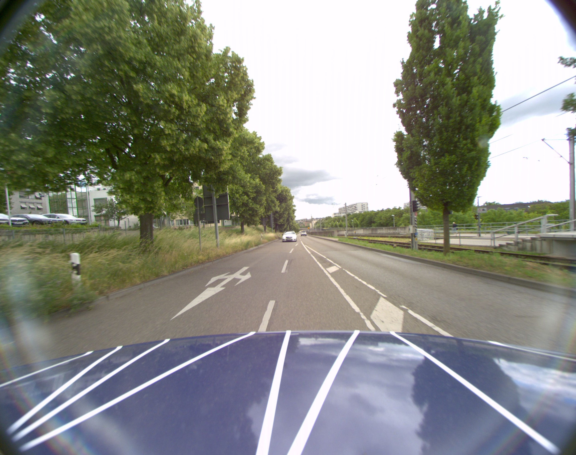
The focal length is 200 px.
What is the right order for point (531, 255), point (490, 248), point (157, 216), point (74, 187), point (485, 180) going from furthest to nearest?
point (490, 248) → point (531, 255) → point (485, 180) → point (157, 216) → point (74, 187)

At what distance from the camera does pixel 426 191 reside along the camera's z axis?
8.78 meters

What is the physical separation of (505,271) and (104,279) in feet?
35.7

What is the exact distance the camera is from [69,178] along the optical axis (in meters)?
5.91

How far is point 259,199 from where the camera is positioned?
70.2ft

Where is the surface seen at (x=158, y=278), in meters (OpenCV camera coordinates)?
(-4.44, 1.64, 6.86)

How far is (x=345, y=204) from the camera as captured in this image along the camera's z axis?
149 feet

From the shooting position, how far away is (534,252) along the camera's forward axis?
34.5 feet

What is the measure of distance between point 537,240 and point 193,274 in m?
16.8

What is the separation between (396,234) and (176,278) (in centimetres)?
3536

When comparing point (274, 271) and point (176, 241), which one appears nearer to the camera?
point (274, 271)

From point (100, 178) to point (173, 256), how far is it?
452 cm

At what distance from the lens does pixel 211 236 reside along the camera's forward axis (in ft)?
58.4

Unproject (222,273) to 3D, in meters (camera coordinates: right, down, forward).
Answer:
(-2.63, 1.73, 8.02)

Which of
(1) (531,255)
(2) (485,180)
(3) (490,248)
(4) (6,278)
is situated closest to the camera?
(4) (6,278)

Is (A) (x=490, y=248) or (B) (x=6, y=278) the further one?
(A) (x=490, y=248)

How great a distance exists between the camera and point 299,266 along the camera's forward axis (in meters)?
8.88

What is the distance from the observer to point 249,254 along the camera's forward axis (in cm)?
1430

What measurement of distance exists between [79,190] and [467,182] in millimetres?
13700

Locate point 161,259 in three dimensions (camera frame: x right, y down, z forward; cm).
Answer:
(-503, 118, 794)

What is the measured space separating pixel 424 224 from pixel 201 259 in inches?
1673

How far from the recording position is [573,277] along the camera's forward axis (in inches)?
271

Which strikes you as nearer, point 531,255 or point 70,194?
point 70,194
